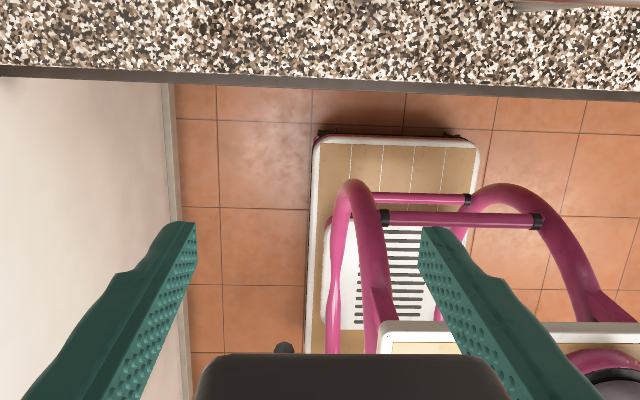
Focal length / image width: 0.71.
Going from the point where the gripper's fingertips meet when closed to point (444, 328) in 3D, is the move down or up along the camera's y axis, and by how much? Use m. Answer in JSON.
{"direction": "down", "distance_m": 0.146}

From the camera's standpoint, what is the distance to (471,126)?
150.7 centimetres

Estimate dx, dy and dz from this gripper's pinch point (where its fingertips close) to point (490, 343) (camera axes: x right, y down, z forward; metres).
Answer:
(0.044, 0.017, -0.060)

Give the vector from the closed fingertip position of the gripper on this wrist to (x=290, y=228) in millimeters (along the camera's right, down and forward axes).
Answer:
(-99, 83, 1432)

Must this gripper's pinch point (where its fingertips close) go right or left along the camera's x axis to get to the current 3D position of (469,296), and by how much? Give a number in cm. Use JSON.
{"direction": "right", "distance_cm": 4.4}

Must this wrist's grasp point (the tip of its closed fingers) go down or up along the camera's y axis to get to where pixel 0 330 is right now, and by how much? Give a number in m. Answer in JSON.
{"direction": "down", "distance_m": 0.162}

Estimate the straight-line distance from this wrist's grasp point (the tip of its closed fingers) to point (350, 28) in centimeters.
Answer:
46.0

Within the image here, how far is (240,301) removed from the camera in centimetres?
169.1

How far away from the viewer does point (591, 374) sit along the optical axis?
0.55m

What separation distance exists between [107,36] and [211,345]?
142.3cm

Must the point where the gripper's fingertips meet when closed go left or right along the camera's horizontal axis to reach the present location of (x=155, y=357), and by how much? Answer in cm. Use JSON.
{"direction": "left", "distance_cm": 3.8}

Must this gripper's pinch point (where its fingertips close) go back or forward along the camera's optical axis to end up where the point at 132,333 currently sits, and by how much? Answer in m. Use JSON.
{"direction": "back", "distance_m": 0.066}

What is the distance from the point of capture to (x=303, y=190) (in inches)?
61.19

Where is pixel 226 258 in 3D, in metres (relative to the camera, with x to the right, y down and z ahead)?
(-0.332, 0.208, 1.628)

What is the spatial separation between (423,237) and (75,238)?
832 millimetres

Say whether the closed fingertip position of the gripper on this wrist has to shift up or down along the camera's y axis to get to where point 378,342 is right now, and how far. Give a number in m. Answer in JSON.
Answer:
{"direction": "down", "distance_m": 0.167}

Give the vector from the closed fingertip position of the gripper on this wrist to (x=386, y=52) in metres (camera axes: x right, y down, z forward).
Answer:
(0.088, -0.202, 0.410)

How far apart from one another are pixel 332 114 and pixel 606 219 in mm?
1066

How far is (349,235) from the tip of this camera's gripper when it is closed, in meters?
1.16

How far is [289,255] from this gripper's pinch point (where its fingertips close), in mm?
1483
